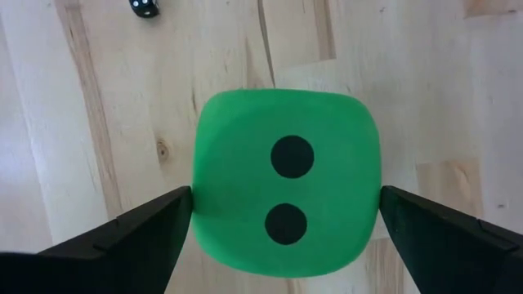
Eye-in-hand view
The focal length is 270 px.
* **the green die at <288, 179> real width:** 7 centimetres.
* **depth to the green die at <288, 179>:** 10 centimetres.
